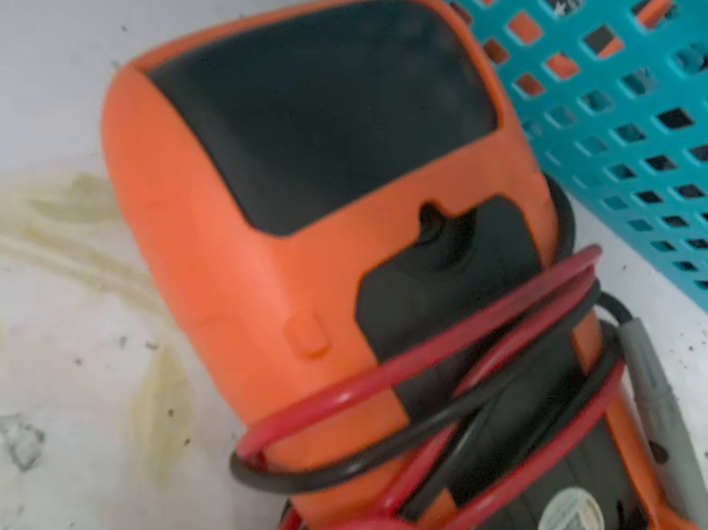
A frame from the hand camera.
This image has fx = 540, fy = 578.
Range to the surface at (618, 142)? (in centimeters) 11.8 cm.
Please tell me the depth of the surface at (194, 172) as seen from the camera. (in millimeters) 88 mm.
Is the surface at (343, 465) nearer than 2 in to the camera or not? Nope.
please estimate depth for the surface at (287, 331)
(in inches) 3.4 in.
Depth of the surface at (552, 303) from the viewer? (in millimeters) 97 mm.
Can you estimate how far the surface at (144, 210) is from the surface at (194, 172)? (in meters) 0.011 m.
